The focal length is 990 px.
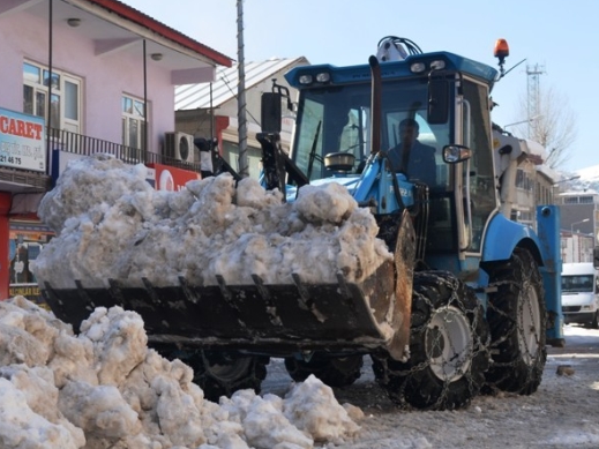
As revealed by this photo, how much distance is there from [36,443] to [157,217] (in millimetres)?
3299

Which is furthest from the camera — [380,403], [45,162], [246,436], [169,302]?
[45,162]

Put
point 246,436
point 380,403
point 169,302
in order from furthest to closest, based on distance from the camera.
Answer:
point 380,403
point 169,302
point 246,436

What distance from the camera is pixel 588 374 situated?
1256cm

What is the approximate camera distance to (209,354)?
8175mm

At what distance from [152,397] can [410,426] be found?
2.09m

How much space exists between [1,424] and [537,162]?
7420 mm

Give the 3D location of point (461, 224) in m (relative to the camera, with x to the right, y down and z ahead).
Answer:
(1.35, 0.00, 8.47)

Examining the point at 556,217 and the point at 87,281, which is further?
the point at 556,217

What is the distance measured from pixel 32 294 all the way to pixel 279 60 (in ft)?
56.9

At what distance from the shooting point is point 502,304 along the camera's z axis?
896cm

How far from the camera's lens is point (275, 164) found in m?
7.97

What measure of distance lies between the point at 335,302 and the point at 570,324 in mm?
22382

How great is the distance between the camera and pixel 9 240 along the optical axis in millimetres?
18114

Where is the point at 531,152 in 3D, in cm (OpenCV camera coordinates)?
(230, -71, 1013)

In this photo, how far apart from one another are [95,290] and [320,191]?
1921 millimetres

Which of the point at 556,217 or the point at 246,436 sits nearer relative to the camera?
the point at 246,436

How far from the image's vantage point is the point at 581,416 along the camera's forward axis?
814 centimetres

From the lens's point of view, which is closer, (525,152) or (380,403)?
(380,403)

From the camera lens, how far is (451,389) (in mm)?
7814

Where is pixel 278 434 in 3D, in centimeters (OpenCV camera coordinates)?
(-12, 121, 573)

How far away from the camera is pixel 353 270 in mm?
6414

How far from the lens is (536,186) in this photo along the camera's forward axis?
13.3m
